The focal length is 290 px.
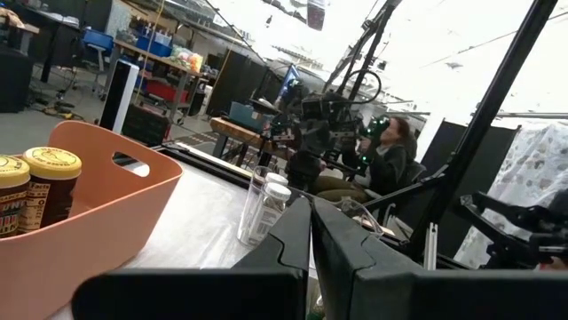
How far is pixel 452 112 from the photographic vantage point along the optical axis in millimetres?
4423

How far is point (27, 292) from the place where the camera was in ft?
0.70

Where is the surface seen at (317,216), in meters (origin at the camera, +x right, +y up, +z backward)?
(0.009, -0.016, -0.087)

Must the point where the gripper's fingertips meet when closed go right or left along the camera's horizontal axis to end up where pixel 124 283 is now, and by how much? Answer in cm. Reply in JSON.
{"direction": "left", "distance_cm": 2.9}

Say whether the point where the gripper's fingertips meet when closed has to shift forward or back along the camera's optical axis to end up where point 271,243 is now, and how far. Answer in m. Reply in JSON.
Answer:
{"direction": "back", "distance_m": 0.041}

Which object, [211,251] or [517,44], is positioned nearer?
[211,251]

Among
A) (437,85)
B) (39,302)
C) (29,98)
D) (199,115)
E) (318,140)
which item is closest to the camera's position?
(39,302)

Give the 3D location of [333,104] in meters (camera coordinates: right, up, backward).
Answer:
(0.103, 0.126, -0.628)

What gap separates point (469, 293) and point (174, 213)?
519 millimetres

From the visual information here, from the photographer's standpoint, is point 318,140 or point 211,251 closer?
point 211,251

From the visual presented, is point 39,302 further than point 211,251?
No

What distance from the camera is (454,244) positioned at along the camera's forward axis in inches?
111.37

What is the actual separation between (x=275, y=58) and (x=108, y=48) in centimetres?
262.5

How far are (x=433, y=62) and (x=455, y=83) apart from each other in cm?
46.8

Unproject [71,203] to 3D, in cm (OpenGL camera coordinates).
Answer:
(-22.5, -4.3, -29.9)

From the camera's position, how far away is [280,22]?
15.916ft

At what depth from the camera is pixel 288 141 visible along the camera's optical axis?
0.63 meters

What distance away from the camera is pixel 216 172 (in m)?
0.77

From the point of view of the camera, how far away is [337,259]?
69 mm

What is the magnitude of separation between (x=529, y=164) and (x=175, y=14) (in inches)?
208.60

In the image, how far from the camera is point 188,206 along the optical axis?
54.6 centimetres

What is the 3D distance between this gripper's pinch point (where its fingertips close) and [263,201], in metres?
0.38

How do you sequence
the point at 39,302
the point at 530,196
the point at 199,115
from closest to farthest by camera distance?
the point at 39,302 < the point at 530,196 < the point at 199,115

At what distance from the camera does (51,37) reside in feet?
11.29

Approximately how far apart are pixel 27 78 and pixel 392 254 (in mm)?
3906

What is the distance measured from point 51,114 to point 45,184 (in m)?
3.77

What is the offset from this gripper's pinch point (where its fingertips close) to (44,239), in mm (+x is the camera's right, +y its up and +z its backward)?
(-180, -35, -91)
